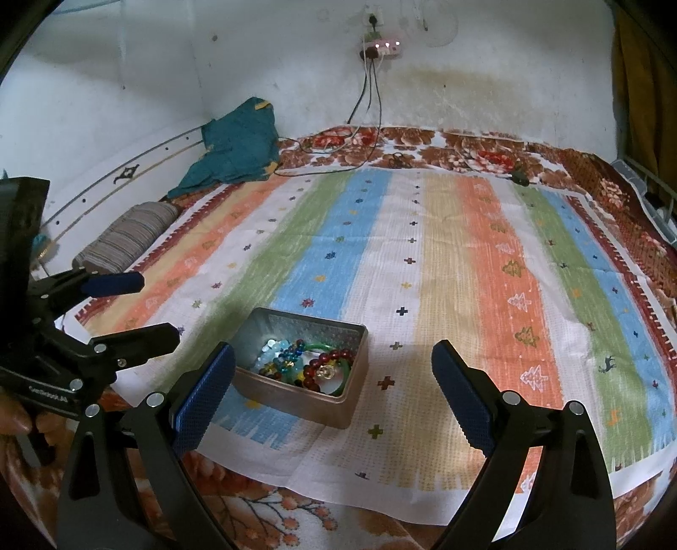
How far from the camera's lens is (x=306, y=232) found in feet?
1.802

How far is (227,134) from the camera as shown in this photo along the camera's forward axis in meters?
1.025

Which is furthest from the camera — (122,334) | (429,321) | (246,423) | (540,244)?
(540,244)

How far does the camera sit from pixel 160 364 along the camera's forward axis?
30.7cm

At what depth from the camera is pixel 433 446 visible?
0.661 ft

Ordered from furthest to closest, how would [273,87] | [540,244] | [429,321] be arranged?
[273,87]
[540,244]
[429,321]

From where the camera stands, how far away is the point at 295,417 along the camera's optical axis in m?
0.249

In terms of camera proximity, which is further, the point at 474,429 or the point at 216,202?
the point at 216,202

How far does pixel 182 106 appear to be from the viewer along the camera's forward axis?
95.1 cm

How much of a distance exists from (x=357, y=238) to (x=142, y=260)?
58.0cm

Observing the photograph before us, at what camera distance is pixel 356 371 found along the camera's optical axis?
229 millimetres

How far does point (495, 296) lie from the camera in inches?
13.57

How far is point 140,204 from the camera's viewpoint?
70.8 cm

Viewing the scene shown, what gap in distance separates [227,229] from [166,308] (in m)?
0.272

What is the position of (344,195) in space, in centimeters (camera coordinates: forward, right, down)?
(66.6, 1.6, -21.3)

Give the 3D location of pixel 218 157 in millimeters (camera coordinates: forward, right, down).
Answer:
(902, -487, -483)

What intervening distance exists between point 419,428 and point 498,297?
23.7 centimetres

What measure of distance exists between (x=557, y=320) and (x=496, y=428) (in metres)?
0.362

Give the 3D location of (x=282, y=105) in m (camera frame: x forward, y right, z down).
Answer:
(1.024, -0.262, -0.813)

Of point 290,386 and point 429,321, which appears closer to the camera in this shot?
point 290,386

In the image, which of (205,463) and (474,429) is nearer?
(474,429)

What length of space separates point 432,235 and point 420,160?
1.529 ft

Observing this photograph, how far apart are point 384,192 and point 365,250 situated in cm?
26.2
